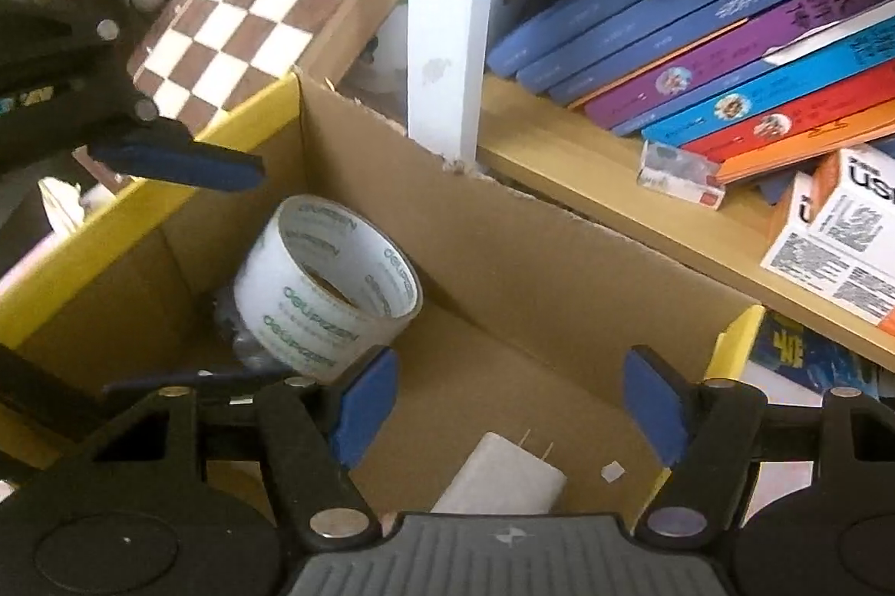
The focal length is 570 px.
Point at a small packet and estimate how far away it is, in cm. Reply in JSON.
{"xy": [679, 174], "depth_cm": 33.7}
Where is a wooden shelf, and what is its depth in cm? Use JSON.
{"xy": [679, 232], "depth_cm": 32.7}
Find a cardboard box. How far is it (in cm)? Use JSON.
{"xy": [526, 247], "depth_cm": 24.3}
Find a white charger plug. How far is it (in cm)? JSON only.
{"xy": [506, 477], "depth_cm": 23.3}
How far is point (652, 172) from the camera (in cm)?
33.9
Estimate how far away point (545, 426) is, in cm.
27.9
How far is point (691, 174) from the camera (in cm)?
33.8
